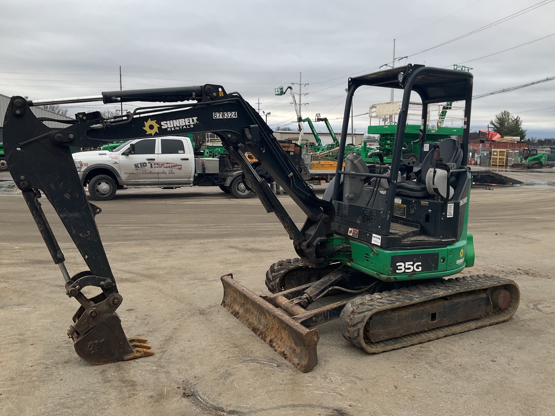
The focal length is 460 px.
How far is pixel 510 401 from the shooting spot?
12.6 feet

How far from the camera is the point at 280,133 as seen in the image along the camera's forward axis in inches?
2724

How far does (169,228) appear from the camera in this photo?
1123 centimetres

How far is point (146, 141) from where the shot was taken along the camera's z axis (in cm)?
1594

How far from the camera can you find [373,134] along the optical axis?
2169 centimetres

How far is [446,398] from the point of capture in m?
3.88

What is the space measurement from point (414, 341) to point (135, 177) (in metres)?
12.7

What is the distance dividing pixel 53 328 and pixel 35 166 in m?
2.09

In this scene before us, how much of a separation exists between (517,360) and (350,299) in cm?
174

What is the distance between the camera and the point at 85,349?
14.0 ft

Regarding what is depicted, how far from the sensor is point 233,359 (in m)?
4.56

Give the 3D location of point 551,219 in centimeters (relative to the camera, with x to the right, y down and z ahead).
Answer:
(817, 33, 1379)

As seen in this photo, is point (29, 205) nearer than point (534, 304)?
Yes

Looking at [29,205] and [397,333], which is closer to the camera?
[29,205]

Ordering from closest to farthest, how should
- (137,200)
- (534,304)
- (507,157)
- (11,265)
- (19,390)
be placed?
(19,390) → (534,304) → (11,265) → (137,200) → (507,157)

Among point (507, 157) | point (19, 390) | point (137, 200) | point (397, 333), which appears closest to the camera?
point (19, 390)

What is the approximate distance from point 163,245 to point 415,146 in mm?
5385

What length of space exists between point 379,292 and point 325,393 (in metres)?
1.94

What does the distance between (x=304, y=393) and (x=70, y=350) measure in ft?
8.03

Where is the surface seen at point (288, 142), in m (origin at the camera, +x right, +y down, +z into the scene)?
(0.48, -2.83, 19.86)

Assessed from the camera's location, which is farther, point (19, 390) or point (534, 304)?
point (534, 304)

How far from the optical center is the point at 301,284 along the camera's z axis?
632cm

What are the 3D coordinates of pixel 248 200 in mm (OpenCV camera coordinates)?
(-1059, -290, 16844)
